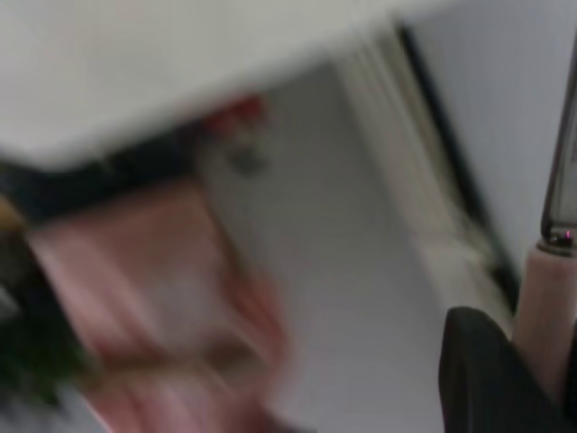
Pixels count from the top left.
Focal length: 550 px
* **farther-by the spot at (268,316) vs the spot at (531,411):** 1024 mm
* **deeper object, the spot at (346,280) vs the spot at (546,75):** the spot at (346,280)
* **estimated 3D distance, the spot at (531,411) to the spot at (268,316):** 1040 mm
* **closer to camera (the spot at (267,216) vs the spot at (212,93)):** the spot at (212,93)
